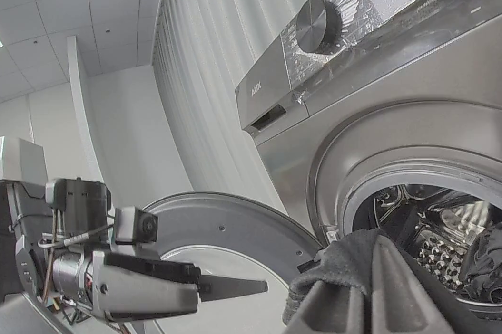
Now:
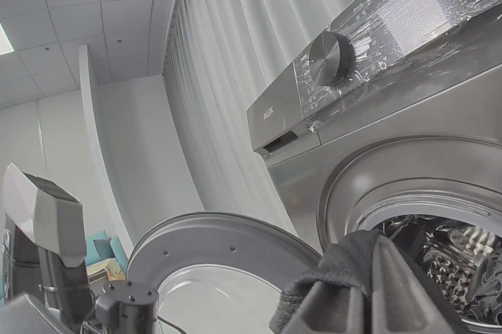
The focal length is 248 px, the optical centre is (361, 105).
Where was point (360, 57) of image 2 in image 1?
[347, 21]
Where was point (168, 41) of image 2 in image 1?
[157, 29]
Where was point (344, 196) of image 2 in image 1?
[333, 170]
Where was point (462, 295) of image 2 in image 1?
[454, 275]
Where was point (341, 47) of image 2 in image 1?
[328, 13]
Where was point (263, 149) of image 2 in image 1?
[252, 127]
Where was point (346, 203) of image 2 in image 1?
[336, 176]
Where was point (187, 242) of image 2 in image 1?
[176, 222]
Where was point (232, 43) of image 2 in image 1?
[222, 28]
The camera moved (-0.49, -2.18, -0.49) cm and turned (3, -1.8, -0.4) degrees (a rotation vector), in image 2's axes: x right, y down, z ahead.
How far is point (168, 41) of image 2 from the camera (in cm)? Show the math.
In image 1: (157, 29)
Lens distortion: too large to triangulate
Depth ≈ 312.2 cm
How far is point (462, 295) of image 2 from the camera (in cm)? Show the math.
In image 1: (454, 275)
Lens distortion: too large to triangulate
Depth ≈ 47.4 cm
